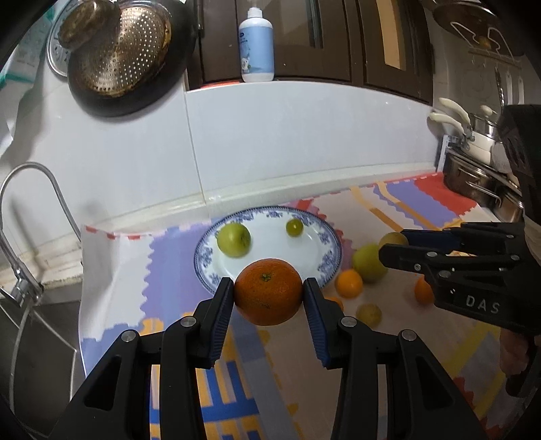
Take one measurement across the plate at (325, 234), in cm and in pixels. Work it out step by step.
True size ≈ 22.1 cm
Edge pixels: (195, 251), (340, 244)
Size in pixels = √((340 - 195)² + (251 - 244)²) = 145 px
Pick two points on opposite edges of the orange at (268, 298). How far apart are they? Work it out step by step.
True size ≈ 3.8 cm
Edge pixels: (268, 258), (268, 326)
Size in pixels = 326 - 258 = 68 px
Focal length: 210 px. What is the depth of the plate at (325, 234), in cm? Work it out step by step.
Depth = focal length × true size / size in pixels = 210 × 22.1 / 145 = 32.0 cm
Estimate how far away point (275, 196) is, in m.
0.400
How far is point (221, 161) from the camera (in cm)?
34.5
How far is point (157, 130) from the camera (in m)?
0.276
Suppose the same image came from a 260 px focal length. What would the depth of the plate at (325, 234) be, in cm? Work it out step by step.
Depth = focal length × true size / size in pixels = 260 × 22.1 / 145 = 39.6 cm
